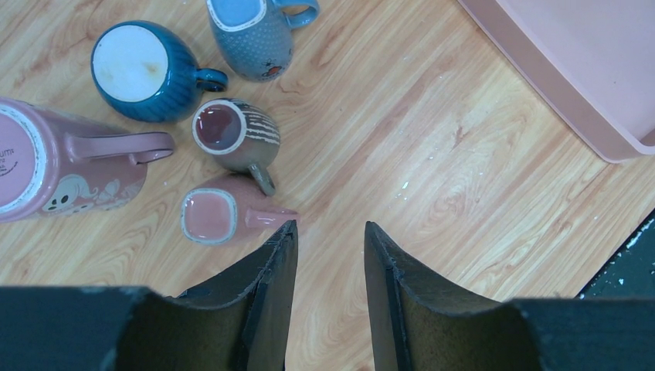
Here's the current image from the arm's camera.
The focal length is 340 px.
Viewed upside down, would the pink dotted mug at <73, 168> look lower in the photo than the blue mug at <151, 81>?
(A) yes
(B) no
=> B
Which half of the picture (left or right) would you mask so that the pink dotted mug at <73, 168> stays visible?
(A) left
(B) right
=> B
